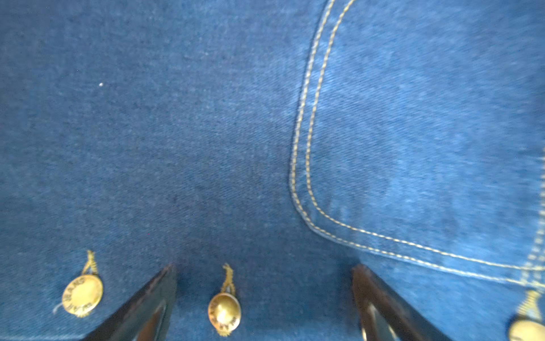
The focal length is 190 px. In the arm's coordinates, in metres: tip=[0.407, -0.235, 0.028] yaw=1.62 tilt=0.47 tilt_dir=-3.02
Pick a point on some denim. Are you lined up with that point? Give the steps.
Denim: at (152, 96)
Spot straight below the gripper: (264, 277)
Offset right in the picture ≈ -0.057 m
Offset up in the picture ≈ 0.085 m
Picture right, in the arm's axes = (cos(yaw), sin(yaw)) = (cos(1.62), sin(1.62)) = (-0.049, 0.999)
Picture up, in the arm's axes = (-sin(yaw), cos(yaw)) = (-0.999, -0.049)
Move = offset right × picture right + offset up × picture up = -0.057 × (-0.049, 0.999) + 0.085 × (-0.999, -0.049) = (-0.082, -0.061) m
Goal = tip + move = (0.407, -0.235) + (-0.082, -0.061) = (0.325, -0.296) m
Distance to move = √((-0.082)² + (-0.061)²) = 0.102 m
Lined up (within 0.02 m)? 0.102 ≥ 0.02, so no
